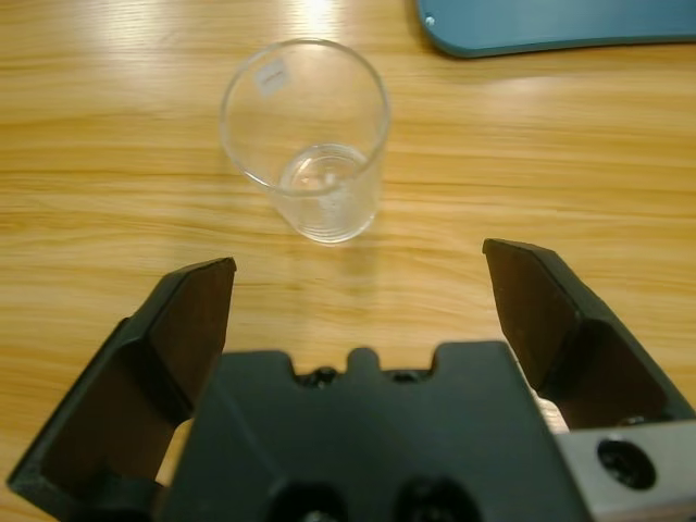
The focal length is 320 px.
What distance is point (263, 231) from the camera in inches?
8.47

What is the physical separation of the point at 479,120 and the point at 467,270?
0.342 feet

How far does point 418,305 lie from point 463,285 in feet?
0.103

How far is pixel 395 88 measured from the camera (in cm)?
22.6

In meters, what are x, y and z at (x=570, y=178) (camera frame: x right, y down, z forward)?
(0.140, -0.067, 0.210)

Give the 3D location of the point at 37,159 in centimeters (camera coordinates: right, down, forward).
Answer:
(-23.5, -9.1, 23.2)

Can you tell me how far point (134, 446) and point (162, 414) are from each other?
0.036 ft

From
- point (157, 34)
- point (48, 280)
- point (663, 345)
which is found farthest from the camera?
point (157, 34)

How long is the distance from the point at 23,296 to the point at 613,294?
388mm

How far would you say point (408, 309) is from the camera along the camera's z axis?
202 mm

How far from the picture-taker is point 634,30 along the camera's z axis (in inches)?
8.59

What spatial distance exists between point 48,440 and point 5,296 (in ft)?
0.832

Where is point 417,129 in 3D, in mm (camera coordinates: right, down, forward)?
(42, -104, 220)

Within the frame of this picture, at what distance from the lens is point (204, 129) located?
0.228 metres

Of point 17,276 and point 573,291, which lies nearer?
point 573,291

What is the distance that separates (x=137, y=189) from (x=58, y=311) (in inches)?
3.84

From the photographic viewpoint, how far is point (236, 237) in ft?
0.707

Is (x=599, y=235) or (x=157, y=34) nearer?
(x=599, y=235)

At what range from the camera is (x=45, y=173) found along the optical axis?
230mm

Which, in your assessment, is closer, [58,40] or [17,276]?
[17,276]

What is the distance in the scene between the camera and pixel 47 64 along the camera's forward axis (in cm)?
24.5

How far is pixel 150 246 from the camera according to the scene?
218 millimetres

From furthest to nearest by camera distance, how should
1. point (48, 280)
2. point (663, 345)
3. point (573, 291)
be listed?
point (48, 280) > point (663, 345) > point (573, 291)
